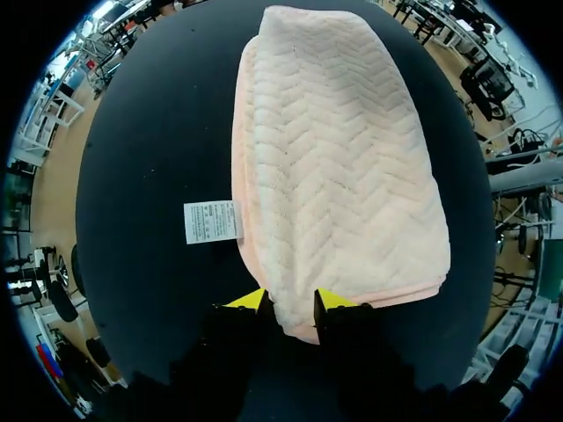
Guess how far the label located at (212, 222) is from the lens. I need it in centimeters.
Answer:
12.7 cm from the camera.
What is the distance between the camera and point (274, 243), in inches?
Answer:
Maybe 4.4 in.
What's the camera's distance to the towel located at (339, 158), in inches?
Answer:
Maybe 5.1 in.
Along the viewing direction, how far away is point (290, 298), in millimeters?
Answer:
108 mm, roughly.
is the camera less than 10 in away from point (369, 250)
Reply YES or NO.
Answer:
YES.
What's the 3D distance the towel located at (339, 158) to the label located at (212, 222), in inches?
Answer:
Just about 4.1 in.
